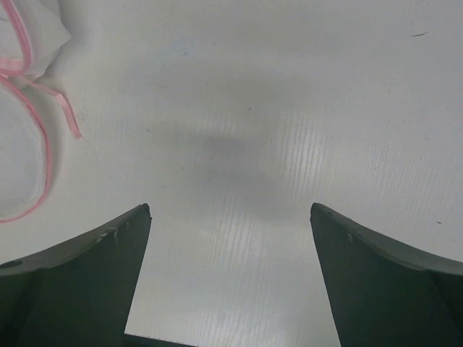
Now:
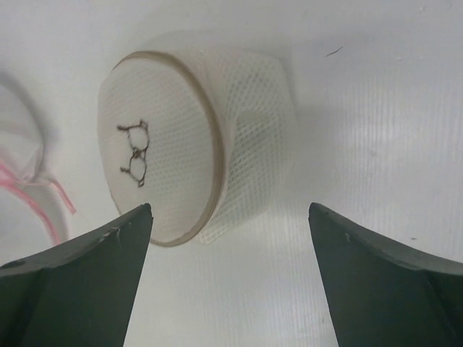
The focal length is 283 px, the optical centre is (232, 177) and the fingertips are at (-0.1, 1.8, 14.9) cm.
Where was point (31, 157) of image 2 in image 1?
[55, 49]
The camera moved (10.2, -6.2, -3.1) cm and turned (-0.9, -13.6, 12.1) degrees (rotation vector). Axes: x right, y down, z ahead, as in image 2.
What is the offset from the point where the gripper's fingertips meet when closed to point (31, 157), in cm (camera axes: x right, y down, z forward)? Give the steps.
Same point in image 1: (55, 49)
Lens distortion: small
Corrected for the turn = (55, 49) rotated by (0.9, 13.6, -12.1) degrees = (117, 88)
Disparity in x = 117 - 31 = 86 px
Pixels from centre = 117 - 232 = -115 px
Depth = (focal length × move right - pixels from centre × move ahead) / disparity = (283 × 10.2 - (-115) × (-3.1)) / 86 = (2886.6 - 356.5) / 86 = 2530.1 / 86 = 29.4 cm
Right of the camera ≈ -21.1 cm
Down from the camera ≈ -2.0 cm
Offset = (right, down, depth) - fingertips = (-21.1, -2.0, 29.4) - (-0.1, 1.8, 14.9) = (-21.0, -3.8, 14.5) cm
If I closed now, would that point be between the fingertips? no
